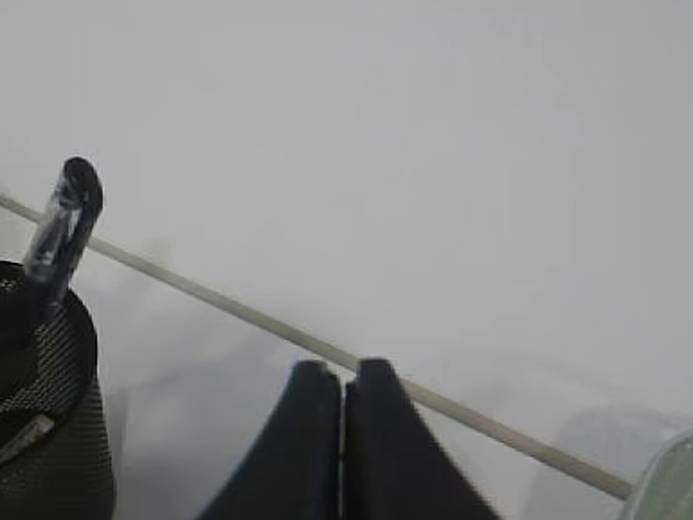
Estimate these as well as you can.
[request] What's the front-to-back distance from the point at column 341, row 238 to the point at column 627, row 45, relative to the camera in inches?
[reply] 5.3 inches
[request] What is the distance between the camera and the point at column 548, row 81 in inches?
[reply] 22.3 inches
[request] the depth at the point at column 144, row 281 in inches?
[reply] 17.1 inches
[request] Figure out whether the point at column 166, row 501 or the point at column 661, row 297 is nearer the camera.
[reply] the point at column 166, row 501
